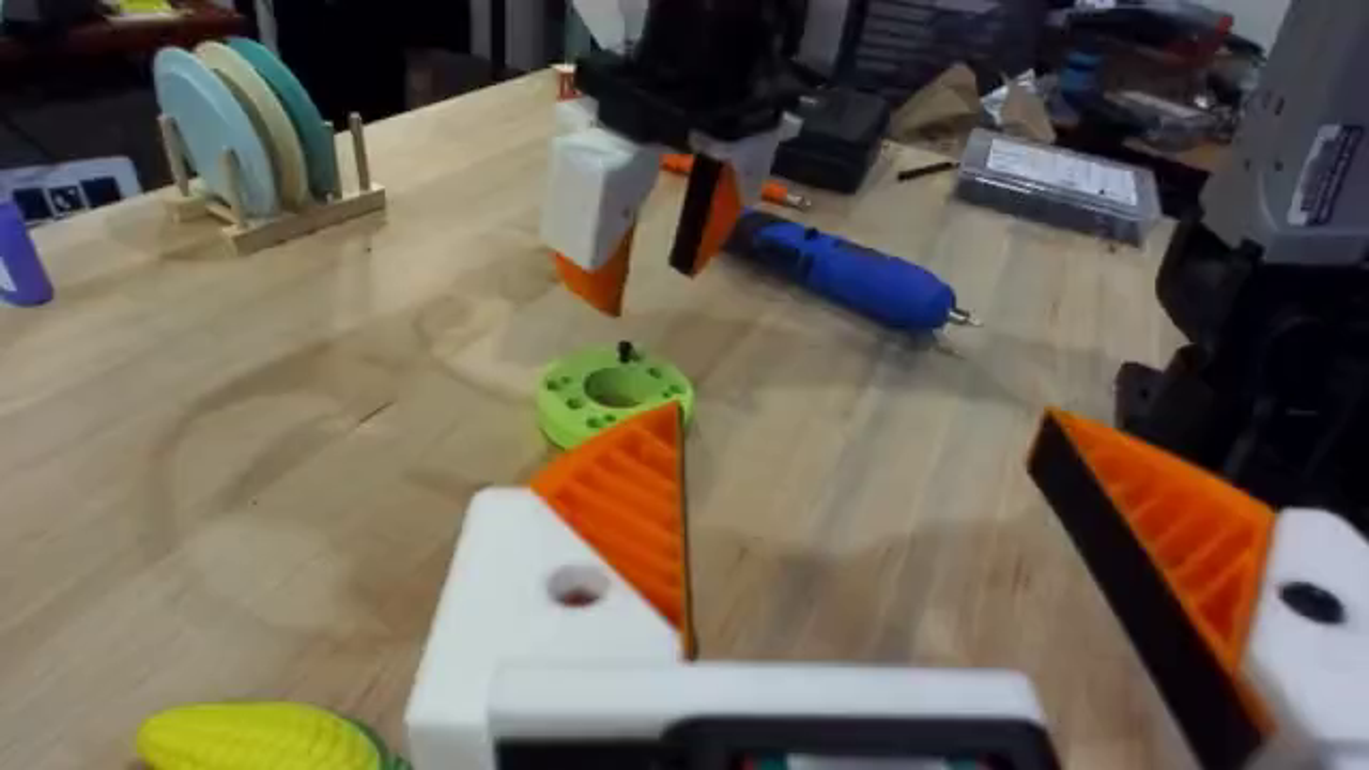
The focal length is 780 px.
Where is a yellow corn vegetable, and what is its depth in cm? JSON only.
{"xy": [259, 738], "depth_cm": 24.7}
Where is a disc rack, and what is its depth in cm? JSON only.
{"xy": [311, 219], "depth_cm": 56.9}
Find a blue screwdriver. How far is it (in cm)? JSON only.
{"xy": [845, 268], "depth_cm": 56.4}
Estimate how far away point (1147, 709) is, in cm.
33.5
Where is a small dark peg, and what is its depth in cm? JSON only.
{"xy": [625, 351], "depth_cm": 45.5}
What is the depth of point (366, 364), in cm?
45.6
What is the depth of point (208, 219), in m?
0.569
